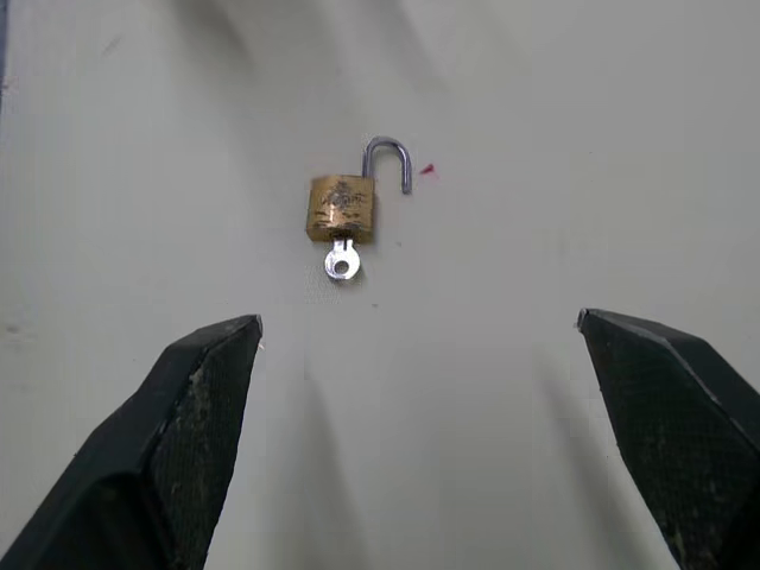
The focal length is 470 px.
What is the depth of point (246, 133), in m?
0.19
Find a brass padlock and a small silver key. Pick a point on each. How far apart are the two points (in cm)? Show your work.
Brass padlock: pixel (342, 209), depth ≈ 16.4 cm
Small silver key: pixel (342, 259), depth ≈ 16.5 cm
Gap in the image plane ≈ 1.7 cm
Depth gap = 16.5 - 16.4 = 0.1 cm
Distance = sqrt(gap in the image plane^2 + depth gap^2) = sqrt(1.7^2 + 0.1^2) = 1.7 cm
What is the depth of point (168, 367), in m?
0.07
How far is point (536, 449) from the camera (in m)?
0.14
